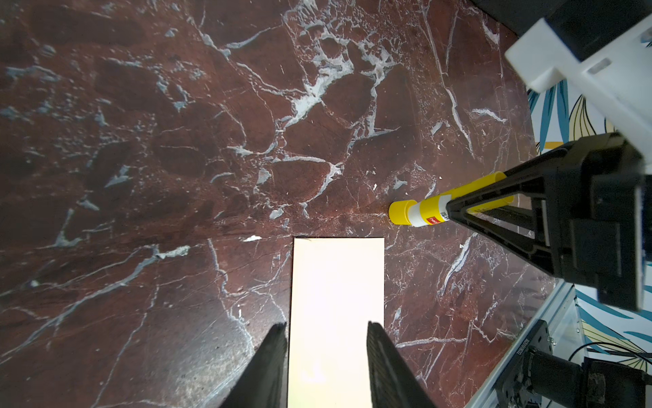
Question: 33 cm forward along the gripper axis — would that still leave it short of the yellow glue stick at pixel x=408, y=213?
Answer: Nope

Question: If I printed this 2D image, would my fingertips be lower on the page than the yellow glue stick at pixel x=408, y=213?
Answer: Yep.

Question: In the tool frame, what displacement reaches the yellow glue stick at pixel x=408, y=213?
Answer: Move the gripper 9.0 cm right, 3.2 cm down and 15.3 cm forward.

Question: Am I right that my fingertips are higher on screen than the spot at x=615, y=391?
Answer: Yep.

